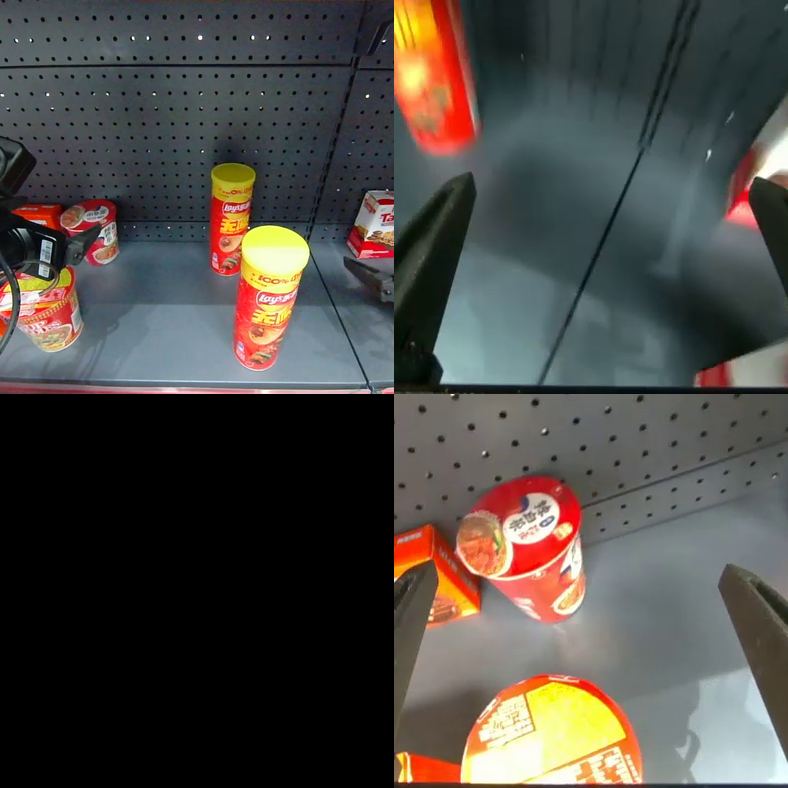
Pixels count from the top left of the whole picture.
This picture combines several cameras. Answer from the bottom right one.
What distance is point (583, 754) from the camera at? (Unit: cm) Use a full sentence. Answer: From where the picture was taken, point (583, 754) is about 18.1 centimetres away.
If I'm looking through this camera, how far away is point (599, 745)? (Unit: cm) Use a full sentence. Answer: Point (599, 745) is at a depth of 18.3 centimetres.
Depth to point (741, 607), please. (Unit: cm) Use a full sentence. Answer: The picture puts point (741, 607) at a depth of 11.6 centimetres.
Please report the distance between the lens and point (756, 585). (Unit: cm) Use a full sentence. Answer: From the look of it, point (756, 585) is 11.5 centimetres from the camera.
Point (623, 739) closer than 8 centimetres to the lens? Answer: No
